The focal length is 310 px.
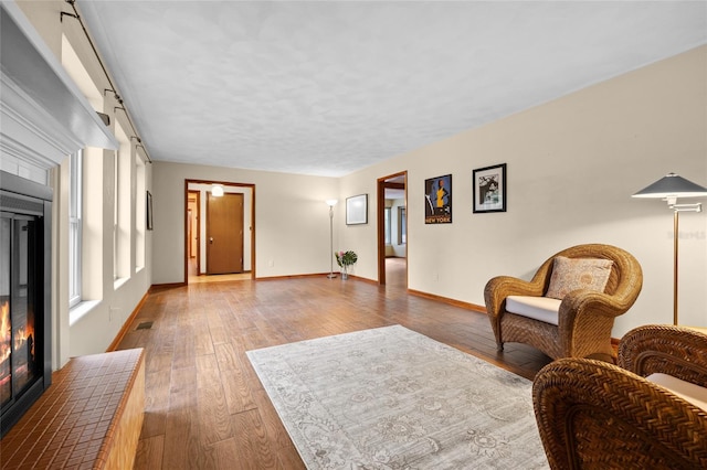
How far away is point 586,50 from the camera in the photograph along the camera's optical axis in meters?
2.29

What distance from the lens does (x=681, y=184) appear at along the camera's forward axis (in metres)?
2.03

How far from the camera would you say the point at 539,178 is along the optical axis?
331 centimetres

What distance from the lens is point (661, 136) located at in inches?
96.8

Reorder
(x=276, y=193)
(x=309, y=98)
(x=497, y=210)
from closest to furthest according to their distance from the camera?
(x=309, y=98), (x=497, y=210), (x=276, y=193)

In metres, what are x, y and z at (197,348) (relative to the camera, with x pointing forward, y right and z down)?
(2.72, -1.37, 0.99)

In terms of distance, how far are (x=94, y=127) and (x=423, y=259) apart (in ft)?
14.1

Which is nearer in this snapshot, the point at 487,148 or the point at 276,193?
the point at 487,148

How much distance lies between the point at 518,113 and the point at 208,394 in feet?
13.0

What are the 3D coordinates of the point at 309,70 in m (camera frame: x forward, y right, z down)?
(2.57, -0.36, -1.37)

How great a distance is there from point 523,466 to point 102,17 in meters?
3.32

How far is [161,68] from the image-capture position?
2.54m

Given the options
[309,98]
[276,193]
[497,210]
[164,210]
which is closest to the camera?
[309,98]

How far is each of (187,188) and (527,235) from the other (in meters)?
5.88

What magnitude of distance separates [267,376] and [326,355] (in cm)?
53

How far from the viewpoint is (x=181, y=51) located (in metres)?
2.29

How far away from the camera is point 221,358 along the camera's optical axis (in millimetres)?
2506

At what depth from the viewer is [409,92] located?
299cm

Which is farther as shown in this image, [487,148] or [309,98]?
[487,148]

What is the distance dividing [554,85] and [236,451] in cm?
366

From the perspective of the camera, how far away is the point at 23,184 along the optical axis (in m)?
1.07

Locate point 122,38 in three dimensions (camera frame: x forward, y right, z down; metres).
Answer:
(2.13, -1.59, -1.35)

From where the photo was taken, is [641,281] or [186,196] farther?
[186,196]
